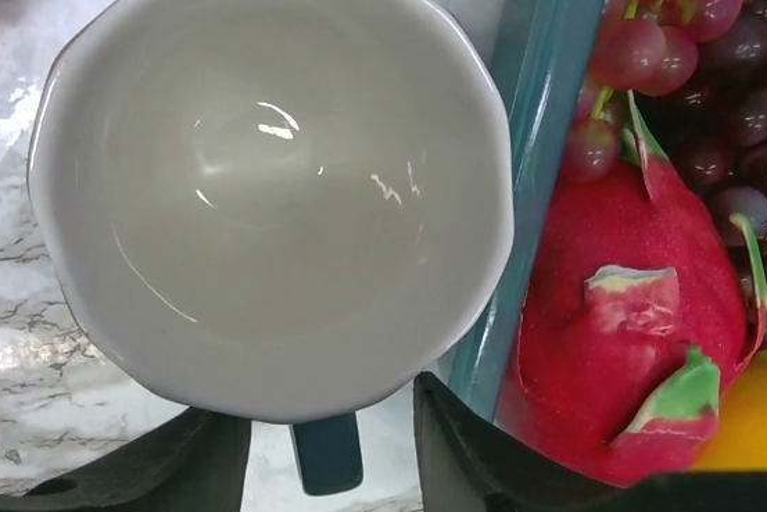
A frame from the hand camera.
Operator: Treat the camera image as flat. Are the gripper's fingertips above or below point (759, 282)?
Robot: Below
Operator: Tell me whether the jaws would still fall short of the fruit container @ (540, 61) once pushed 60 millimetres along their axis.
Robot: No
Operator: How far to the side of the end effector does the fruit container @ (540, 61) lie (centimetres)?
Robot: right 4.9
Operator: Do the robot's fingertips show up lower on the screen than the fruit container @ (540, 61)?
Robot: Yes
